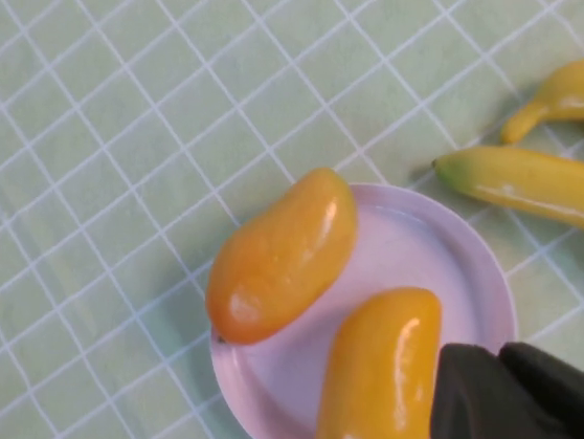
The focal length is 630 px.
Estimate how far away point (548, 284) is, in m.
0.387
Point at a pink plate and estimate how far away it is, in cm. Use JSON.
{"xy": [414, 243], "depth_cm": 40.8}
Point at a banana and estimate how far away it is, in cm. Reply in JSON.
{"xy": [526, 180], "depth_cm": 36.7}
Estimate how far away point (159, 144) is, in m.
0.468
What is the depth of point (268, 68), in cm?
45.2
